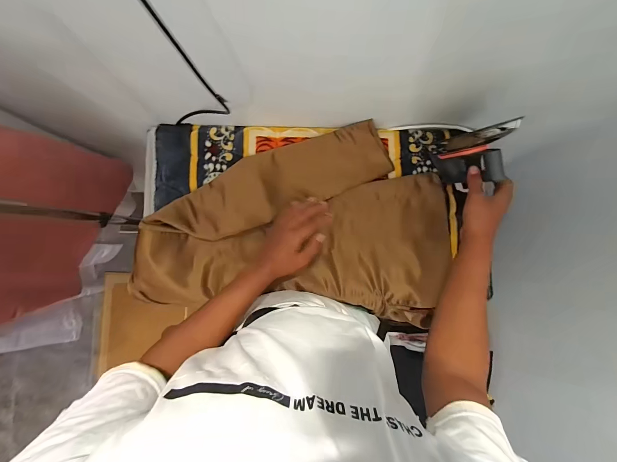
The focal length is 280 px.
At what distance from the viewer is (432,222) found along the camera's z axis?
61.9 cm

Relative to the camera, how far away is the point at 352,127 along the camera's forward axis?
0.643 meters

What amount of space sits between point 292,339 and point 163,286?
14.58 inches

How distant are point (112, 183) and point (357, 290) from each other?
0.658 meters

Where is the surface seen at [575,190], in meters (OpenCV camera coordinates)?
(0.497, -0.076, 0.517)

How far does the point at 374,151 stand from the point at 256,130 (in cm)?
28.0

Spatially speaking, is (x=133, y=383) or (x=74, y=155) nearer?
(x=133, y=383)

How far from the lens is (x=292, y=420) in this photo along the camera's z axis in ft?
0.775

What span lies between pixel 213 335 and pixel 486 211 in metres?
0.524

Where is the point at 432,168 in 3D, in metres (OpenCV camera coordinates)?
(0.292, -0.147, 0.653)

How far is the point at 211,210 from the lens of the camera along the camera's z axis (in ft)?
1.979

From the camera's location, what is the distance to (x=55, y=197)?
552 millimetres

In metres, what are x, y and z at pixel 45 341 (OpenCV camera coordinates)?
(-0.728, 0.306, 0.768)

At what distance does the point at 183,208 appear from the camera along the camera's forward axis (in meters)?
0.604

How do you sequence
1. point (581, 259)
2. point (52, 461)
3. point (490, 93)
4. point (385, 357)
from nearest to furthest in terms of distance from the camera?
point (52, 461) → point (385, 357) → point (581, 259) → point (490, 93)

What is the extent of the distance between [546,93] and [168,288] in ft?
2.939

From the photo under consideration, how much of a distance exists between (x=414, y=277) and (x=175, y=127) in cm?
65.3

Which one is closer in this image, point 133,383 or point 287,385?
point 287,385

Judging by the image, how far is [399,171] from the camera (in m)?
0.654

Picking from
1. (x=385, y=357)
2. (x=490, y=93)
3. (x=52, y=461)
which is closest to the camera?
(x=52, y=461)

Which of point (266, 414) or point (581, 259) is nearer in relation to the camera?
point (266, 414)

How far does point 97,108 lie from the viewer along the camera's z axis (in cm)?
63.8

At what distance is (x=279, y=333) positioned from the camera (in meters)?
0.373
